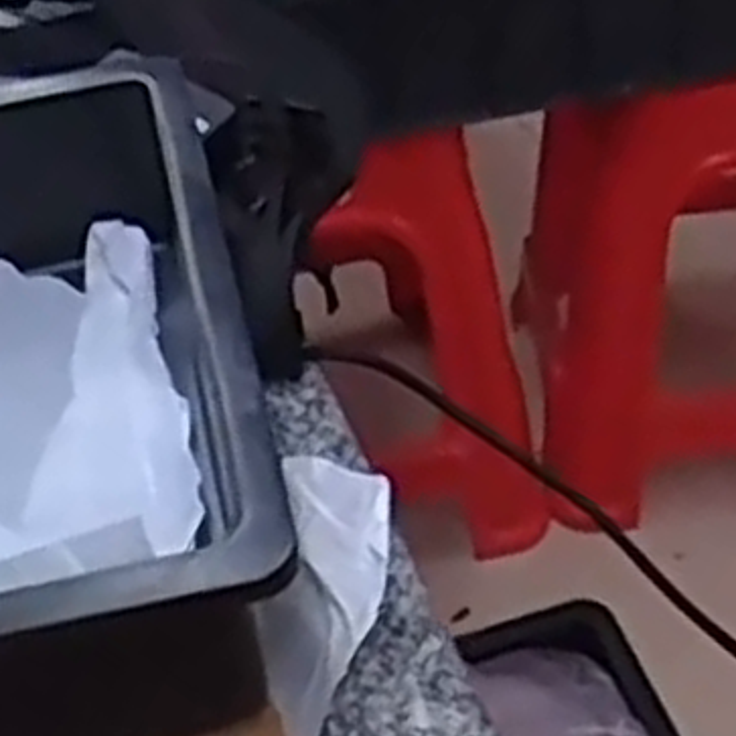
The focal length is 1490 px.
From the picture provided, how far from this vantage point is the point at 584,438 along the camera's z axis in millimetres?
1637

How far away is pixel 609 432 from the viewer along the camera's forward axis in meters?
1.63

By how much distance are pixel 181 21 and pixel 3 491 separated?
317 millimetres

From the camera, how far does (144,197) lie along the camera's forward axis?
0.67 m

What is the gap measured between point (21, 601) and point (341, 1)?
35.46 inches

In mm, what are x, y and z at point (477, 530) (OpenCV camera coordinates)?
(116, 171, 1581)

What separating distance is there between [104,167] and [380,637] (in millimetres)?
260

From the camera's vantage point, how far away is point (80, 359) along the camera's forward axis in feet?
2.11

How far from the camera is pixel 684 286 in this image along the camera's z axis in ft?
5.94

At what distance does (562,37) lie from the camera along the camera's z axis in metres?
1.25

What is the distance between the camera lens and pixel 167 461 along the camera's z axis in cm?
57.7

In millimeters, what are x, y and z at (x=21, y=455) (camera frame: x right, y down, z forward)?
(-141, 35, 605)

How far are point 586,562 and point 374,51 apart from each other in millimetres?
601

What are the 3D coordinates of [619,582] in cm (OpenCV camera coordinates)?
(26.4, 22.6, 157.5)

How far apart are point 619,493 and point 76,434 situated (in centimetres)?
110.4

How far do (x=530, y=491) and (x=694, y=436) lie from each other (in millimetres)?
184

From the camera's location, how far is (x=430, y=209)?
1279 mm

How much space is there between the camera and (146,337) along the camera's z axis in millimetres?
643
